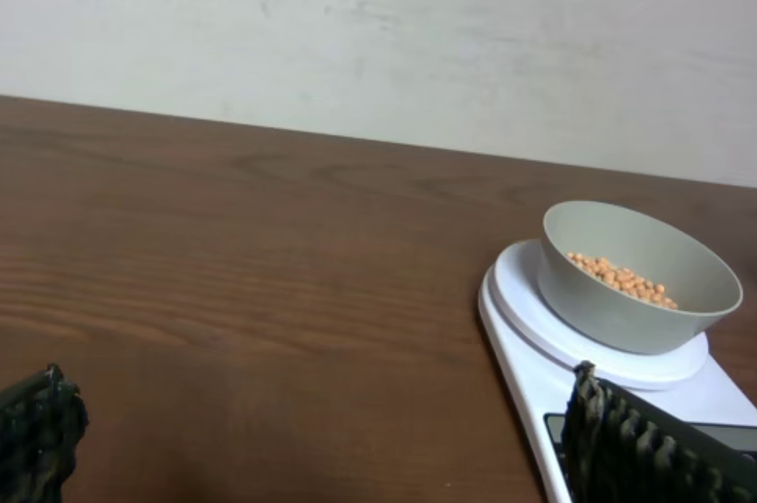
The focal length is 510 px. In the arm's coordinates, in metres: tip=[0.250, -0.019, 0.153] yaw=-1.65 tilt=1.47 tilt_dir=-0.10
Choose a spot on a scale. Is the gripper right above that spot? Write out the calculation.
Scale: pixel (679, 379)
Going straight down, the gripper lands: below the image
Offset right in the image ≈ 0.230 m
Offset up in the image ≈ 0.146 m
Image right, in the arm's axes = (cos(yaw), sin(yaw)) = (cos(-1.65), sin(-1.65)) = (-0.079, -0.997)
Image up, in the arm's axes = (-sin(yaw), cos(yaw)) = (0.997, -0.079)
Move = offset right × image right + offset up × image up = 0.230 × (-0.079, -0.997) + 0.146 × (0.997, -0.079) = (0.127, -0.241) m
New position = tip + move = (0.250, -0.019) + (0.127, -0.241) = (0.377, -0.260) m
Distance to move = √(0.127² + (-0.241)²) = 0.272 m
Lined up (within 0.02 m)? 0.272 ≥ 0.02, so no
